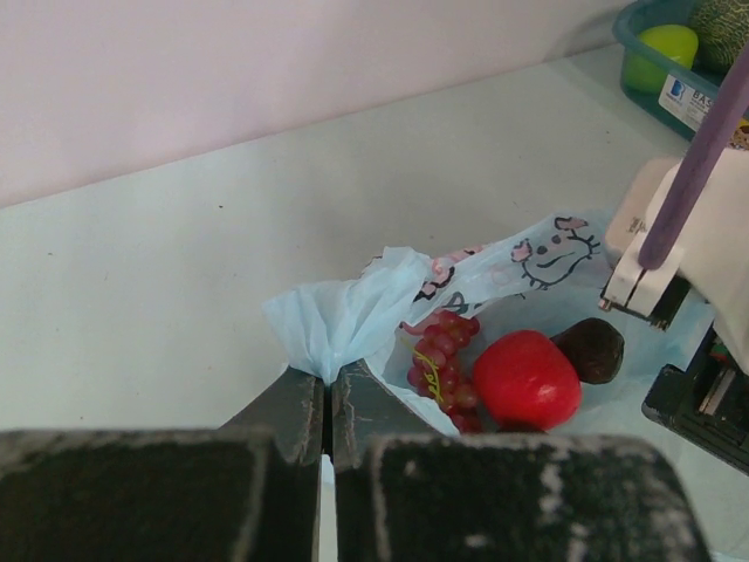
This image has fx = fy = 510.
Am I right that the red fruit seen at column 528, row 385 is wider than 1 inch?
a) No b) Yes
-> b
